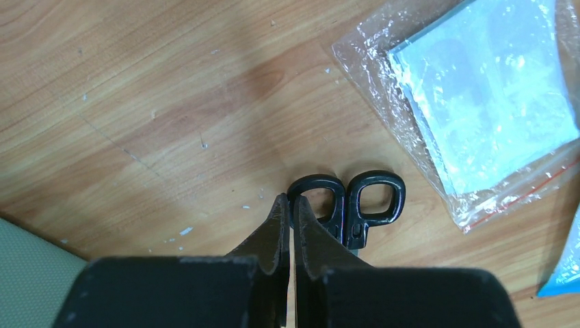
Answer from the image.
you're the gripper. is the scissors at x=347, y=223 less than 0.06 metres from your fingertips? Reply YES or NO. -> YES
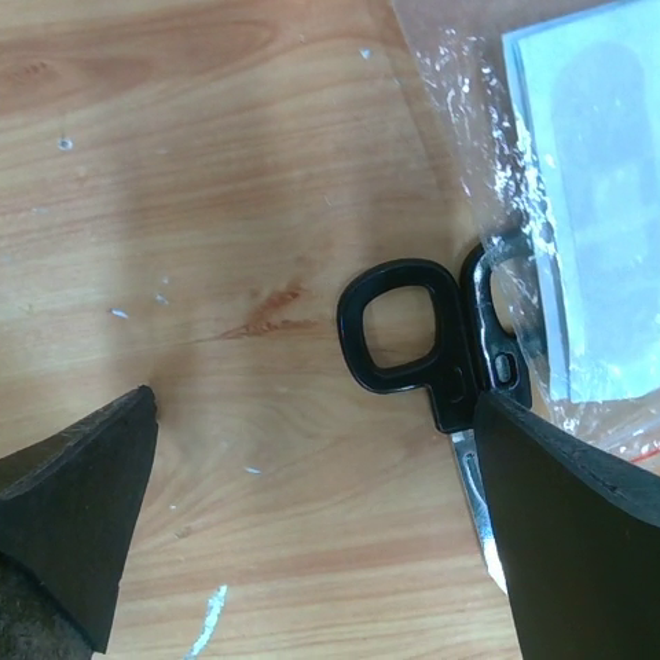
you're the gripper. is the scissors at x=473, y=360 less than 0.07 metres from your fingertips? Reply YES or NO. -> YES
